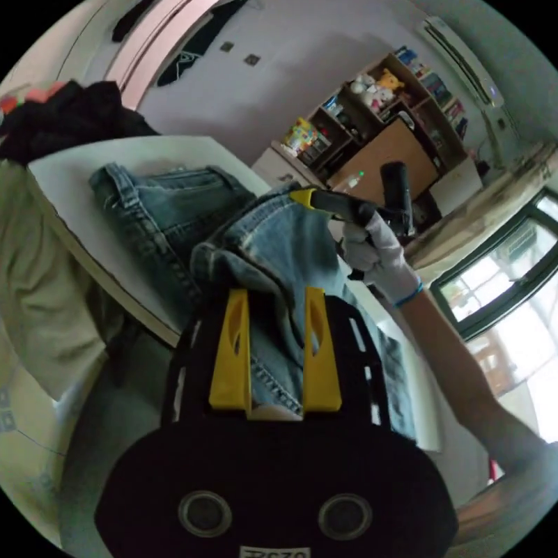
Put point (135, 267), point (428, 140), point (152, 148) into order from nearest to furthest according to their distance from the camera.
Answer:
point (135, 267)
point (152, 148)
point (428, 140)

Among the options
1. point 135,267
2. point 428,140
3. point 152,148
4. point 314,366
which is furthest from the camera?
point 428,140

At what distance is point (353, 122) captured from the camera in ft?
3.479

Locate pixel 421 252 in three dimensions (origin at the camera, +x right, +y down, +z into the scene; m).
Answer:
(1.007, -0.199, 1.163)

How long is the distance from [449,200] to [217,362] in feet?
5.850

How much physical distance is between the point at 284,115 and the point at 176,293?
1.669m

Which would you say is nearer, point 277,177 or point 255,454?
point 255,454

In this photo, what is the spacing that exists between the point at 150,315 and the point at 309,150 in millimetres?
1493

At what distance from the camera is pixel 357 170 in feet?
3.660

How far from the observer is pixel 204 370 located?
0.228ft

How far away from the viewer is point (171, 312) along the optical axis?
13.2cm

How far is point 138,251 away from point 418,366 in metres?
0.927

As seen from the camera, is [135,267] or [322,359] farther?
[135,267]

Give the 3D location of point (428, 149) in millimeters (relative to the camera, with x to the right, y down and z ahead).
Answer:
(1083, -967, 987)

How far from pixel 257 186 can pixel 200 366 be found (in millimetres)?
408

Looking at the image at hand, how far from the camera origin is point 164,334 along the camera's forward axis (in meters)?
0.131

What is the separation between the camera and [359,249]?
239mm

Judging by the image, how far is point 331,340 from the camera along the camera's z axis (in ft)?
0.269

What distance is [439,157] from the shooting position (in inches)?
39.02

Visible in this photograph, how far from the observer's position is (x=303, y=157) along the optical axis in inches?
49.58

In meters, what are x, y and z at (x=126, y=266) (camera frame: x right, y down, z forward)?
(-0.116, -0.011, 0.122)

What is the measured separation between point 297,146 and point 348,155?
1.208 ft

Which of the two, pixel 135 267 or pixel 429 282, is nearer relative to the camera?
pixel 135 267
